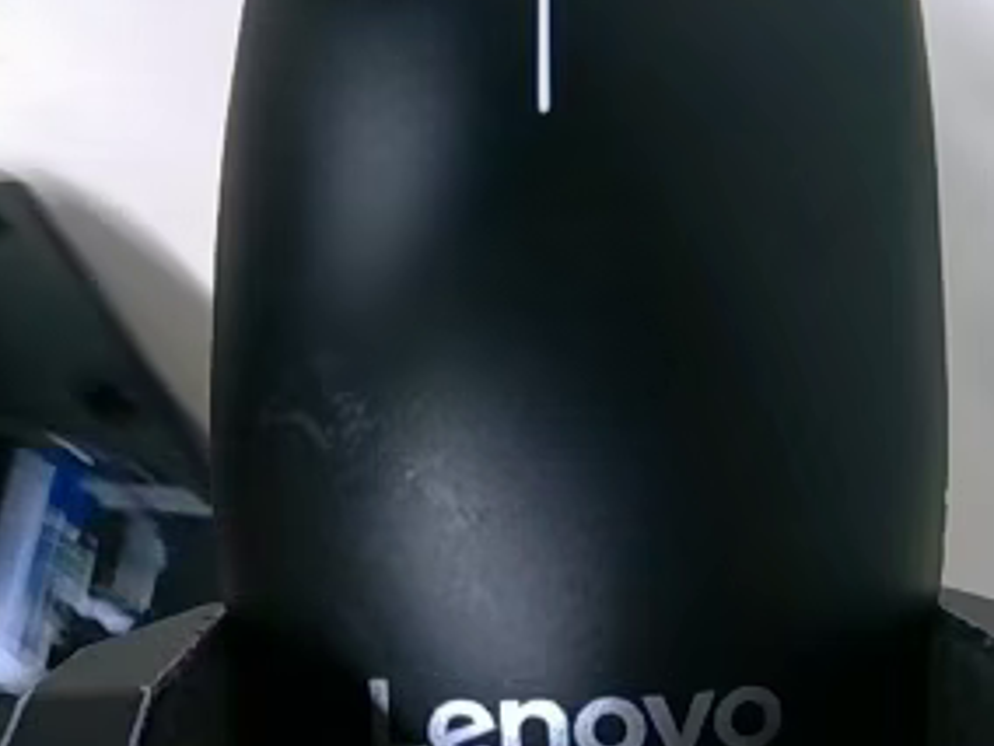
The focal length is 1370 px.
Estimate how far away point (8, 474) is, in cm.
19.3
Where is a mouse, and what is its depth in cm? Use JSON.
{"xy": [586, 334], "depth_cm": 8.5}
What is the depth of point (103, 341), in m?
0.203
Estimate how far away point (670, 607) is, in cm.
8.3
